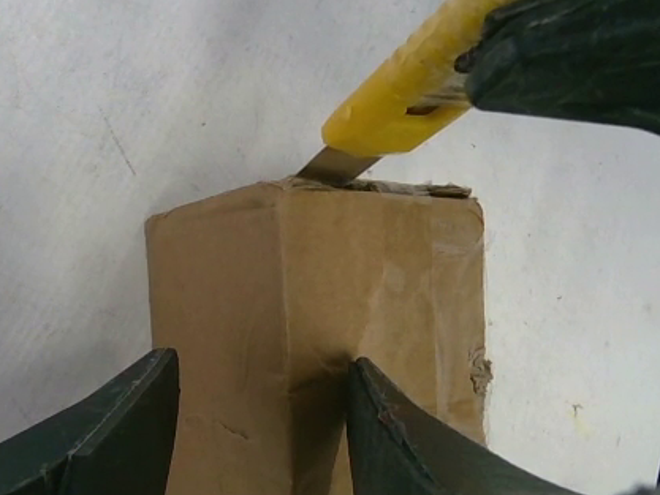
Looking at this photo, what's the depth of the point at (336, 459)?
(A) 138 mm
(B) 63 mm
(C) 29 mm
A

From the camera, how far is the point at (337, 302)?
(A) 139 mm
(B) 251 mm
A

how far away is the point at (133, 84) from the camera in this shot
(A) 677 mm
(B) 101 mm
(C) 359 mm
(D) 191 mm
D

If I'm looking through this camera, how far away is the point at (344, 359)?
(A) 140 mm
(B) 99 mm
A

Report the depth value at the point at (320, 43).
(A) 240 mm
(B) 70 mm
(C) 130 mm
A

